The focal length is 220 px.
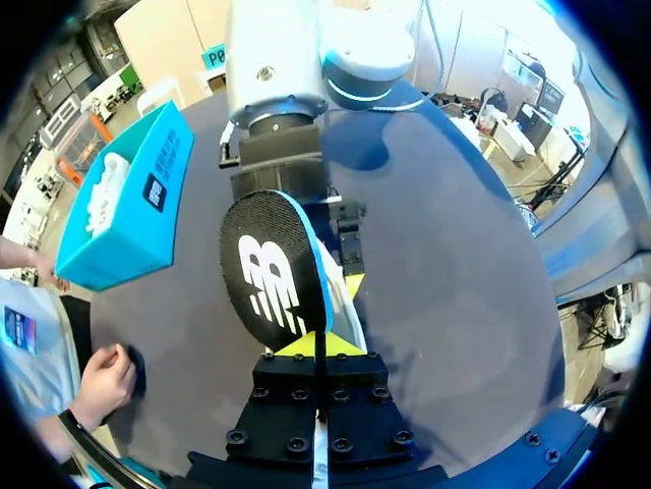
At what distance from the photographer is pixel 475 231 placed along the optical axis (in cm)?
27.7

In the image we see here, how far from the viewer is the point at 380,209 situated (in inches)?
11.94

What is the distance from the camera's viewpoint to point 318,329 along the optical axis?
0.376 feet

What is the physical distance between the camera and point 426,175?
0.325m

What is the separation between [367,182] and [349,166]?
0.152 feet

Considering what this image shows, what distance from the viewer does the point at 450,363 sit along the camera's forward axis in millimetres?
210

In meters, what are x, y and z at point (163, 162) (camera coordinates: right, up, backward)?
(-0.298, 0.163, -0.296)

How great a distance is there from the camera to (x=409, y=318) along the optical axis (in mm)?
240

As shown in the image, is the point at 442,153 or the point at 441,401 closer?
the point at 441,401

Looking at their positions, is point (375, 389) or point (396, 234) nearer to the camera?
point (375, 389)

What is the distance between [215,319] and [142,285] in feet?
0.600

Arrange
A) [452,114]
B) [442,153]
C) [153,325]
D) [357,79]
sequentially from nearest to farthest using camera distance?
1. [357,79]
2. [153,325]
3. [442,153]
4. [452,114]

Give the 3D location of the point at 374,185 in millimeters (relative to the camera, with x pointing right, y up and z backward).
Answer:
(82, 100, -321)

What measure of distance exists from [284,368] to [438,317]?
0.231m

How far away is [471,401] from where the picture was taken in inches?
7.11

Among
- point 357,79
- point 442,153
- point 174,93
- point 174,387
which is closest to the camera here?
point 357,79

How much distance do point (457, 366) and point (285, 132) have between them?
0.321 metres

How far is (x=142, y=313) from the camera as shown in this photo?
26.3cm

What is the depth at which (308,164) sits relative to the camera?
5.02 inches

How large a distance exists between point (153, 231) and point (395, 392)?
406 millimetres

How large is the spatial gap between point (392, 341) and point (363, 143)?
33.7 cm

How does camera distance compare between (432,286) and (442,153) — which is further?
(442,153)

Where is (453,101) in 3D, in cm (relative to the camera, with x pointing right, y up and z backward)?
(150.8, 171.5, -169.7)
